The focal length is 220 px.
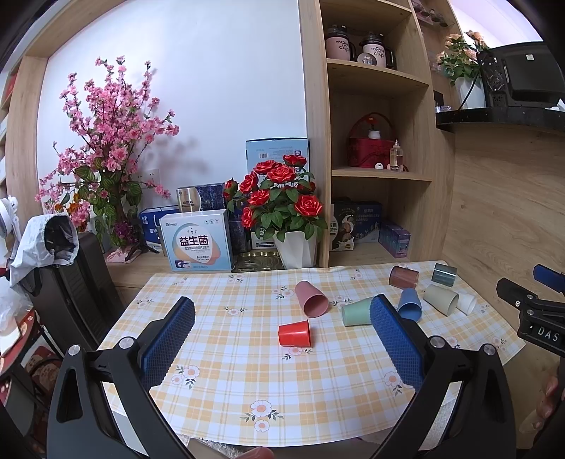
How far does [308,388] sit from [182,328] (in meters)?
0.37

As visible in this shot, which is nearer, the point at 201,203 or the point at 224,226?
the point at 224,226

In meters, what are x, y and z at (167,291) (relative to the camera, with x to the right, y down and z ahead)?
(-0.389, 0.195, 0.660)

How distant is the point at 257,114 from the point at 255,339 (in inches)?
35.56

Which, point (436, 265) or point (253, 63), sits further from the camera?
point (253, 63)

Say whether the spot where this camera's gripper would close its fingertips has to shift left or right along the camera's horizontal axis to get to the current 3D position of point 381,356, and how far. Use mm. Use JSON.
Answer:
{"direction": "right", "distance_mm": 223}

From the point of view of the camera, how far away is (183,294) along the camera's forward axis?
64.7cm

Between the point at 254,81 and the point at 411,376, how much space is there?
110.2 cm

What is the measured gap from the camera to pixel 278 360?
1.364 ft

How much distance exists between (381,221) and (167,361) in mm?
1081

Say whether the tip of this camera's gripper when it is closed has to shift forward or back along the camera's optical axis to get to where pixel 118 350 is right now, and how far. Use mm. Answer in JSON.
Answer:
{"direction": "back", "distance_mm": 73}

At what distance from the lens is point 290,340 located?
0.43 m

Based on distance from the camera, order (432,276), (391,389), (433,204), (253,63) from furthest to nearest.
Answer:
(253,63) > (433,204) > (432,276) > (391,389)

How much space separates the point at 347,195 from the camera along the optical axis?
39.92 inches

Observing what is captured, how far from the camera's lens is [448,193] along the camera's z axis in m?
0.66

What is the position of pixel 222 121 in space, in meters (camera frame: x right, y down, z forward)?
(-0.274, -0.531, 0.899)

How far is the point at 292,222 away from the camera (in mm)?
645

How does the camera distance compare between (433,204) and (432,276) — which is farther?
(433,204)

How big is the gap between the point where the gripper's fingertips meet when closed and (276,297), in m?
0.53

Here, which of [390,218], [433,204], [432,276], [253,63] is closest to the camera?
[432,276]

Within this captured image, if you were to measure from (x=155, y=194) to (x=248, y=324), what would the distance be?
2.899 feet

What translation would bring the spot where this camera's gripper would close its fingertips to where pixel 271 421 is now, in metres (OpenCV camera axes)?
(-0.016, 0.292, 0.144)

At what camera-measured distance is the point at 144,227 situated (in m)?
0.97

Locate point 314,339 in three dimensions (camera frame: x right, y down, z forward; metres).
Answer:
(0.079, 0.248, 0.468)

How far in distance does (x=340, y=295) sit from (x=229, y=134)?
2.732ft

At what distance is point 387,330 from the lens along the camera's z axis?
89 millimetres

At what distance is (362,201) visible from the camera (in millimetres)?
1020
